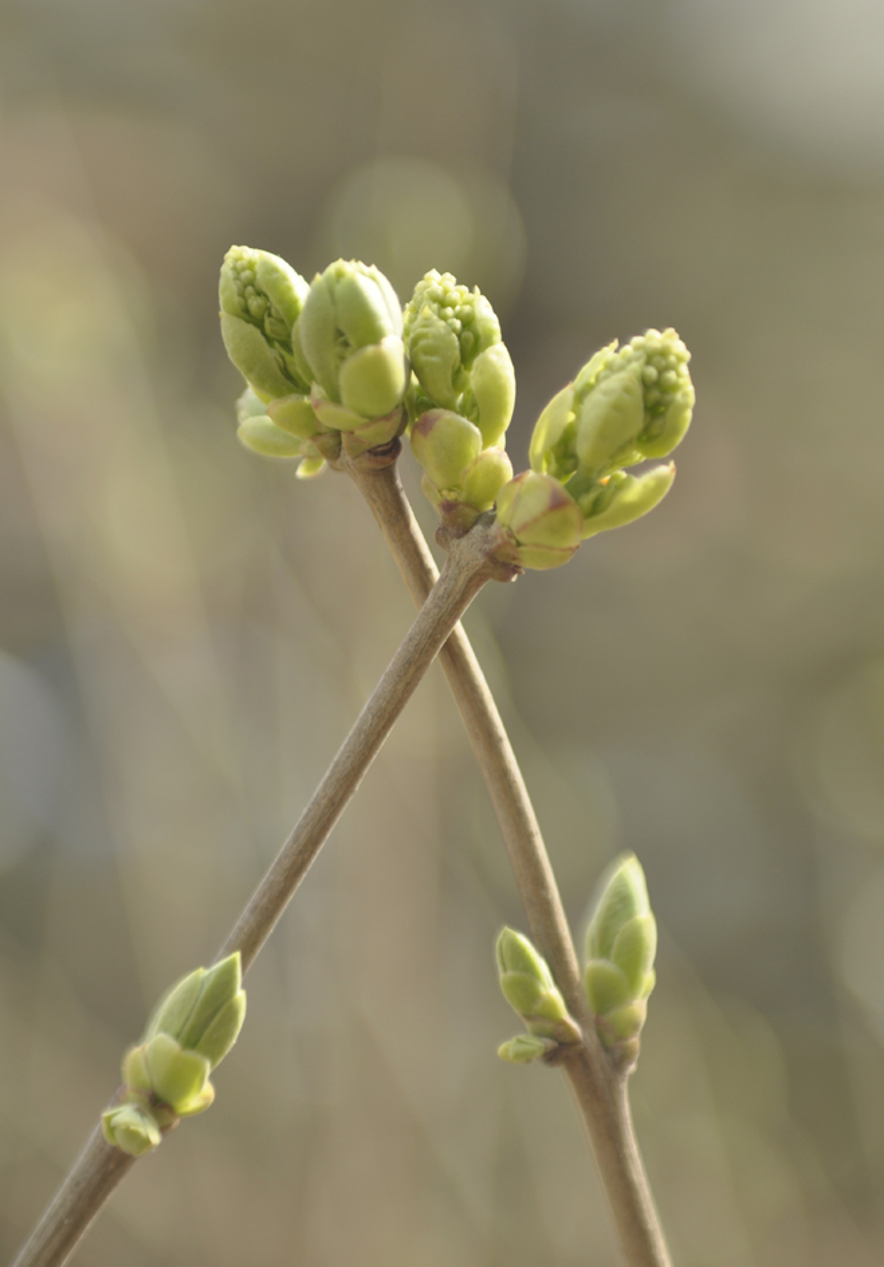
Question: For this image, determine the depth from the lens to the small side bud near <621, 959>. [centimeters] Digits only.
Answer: 9.6

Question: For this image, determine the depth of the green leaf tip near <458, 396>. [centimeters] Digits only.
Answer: 8.7

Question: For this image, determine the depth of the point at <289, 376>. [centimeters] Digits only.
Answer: 9.0

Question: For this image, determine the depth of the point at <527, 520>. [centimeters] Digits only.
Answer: 8.0

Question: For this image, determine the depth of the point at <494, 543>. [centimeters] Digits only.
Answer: 8.2

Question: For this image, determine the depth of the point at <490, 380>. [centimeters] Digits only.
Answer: 8.4

